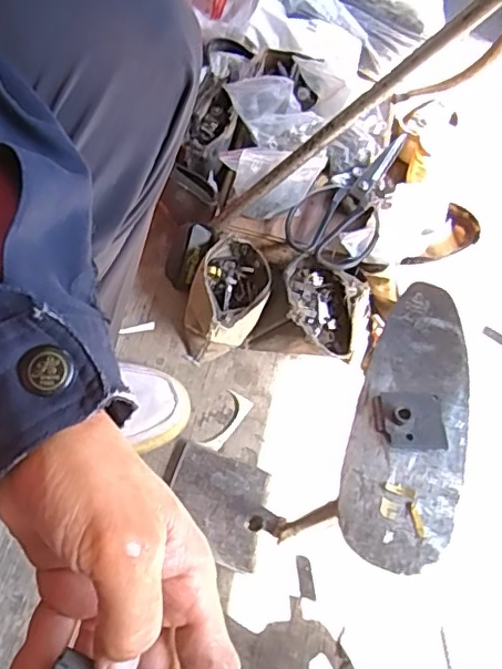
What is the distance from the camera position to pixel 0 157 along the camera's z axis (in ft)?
0.827

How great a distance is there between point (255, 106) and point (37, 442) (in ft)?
1.697

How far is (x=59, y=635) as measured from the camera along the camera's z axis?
268mm

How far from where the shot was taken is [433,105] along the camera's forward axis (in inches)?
29.72

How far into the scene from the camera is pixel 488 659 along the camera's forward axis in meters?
0.579

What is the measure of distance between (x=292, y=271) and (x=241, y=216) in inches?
3.27

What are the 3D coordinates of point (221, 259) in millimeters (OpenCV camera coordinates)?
(-32, -80, 661)

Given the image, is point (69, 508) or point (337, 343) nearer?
point (69, 508)

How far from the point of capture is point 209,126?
67.4 centimetres

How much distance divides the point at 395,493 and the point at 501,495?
398 millimetres

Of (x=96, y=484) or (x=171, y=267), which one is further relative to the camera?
(x=171, y=267)

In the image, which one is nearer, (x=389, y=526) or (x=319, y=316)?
(x=389, y=526)

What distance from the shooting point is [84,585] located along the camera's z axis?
0.888ft

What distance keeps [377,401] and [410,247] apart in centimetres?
37.9

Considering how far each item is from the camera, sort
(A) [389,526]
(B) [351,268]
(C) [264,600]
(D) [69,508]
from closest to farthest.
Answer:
1. (D) [69,508]
2. (A) [389,526]
3. (C) [264,600]
4. (B) [351,268]

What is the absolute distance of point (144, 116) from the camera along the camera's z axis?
321mm

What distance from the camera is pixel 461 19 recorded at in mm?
435

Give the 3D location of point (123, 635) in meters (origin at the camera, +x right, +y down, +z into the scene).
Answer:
(-0.045, 0.104, 0.225)

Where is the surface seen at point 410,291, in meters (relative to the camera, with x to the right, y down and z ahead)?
(0.086, -0.024, 0.348)

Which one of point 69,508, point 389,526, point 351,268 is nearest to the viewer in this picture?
point 69,508

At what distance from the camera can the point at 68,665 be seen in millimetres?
248

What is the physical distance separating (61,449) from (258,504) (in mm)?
406
